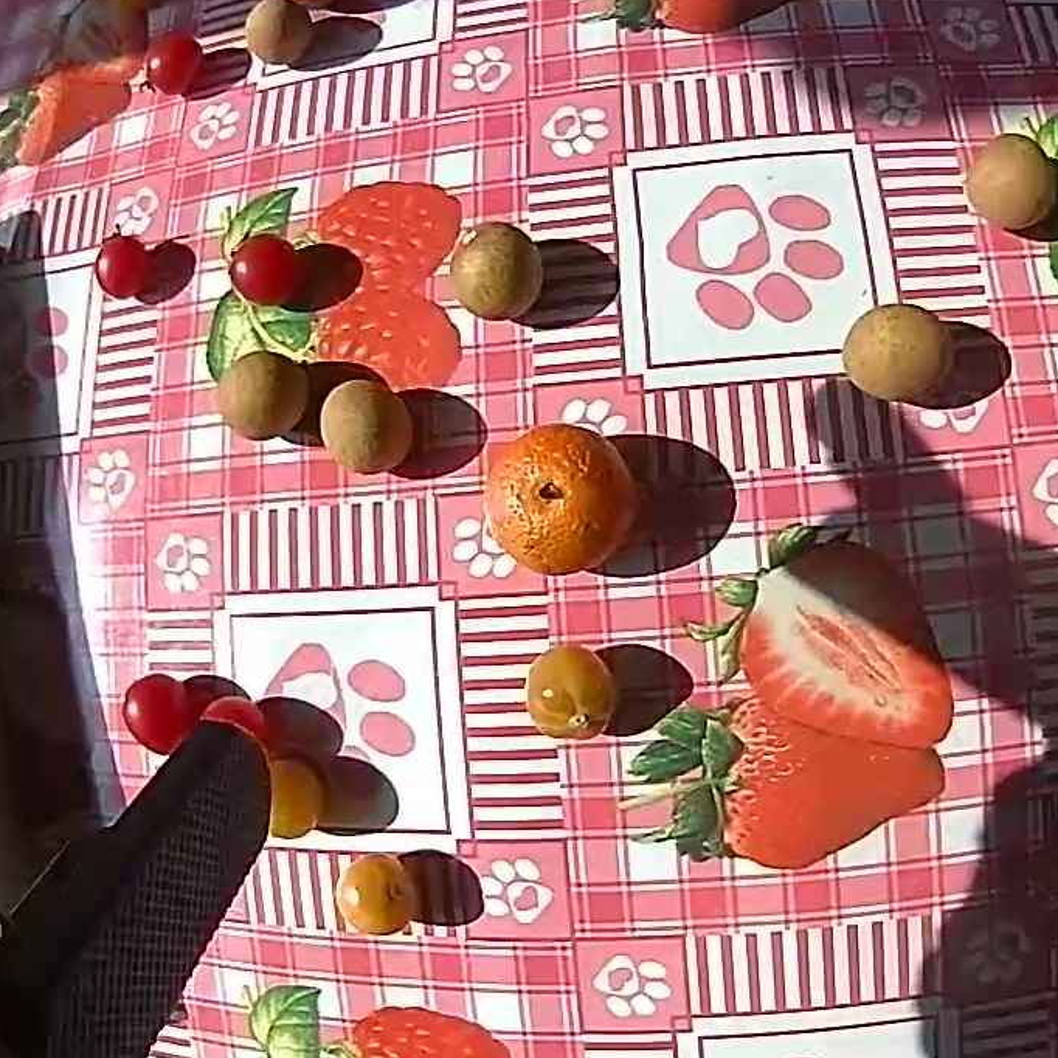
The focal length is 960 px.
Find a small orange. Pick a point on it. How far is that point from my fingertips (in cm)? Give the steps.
Where the fingertips would meet: at (675, 721), depth ≈ 12.9 cm
Small orange: at (559, 494), depth ≈ 22.2 cm
Ahead = object depth - fingertip depth = 22.2 - 12.9 = 9.3 cm
Right of the fingertips ≈ -2.6 cm
Down from the fingertips ≈ -2.8 cm
Distance = sqrt(ahead^2 + right^2 + down^2) = sqrt(9.3^2 + (-2.6)^2 + (-2.8)^2) = 10.1 cm
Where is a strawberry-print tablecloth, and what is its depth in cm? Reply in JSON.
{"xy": [756, 267], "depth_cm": 26.0}
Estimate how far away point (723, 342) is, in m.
0.257
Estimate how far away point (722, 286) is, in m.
0.260
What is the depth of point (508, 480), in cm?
22.6
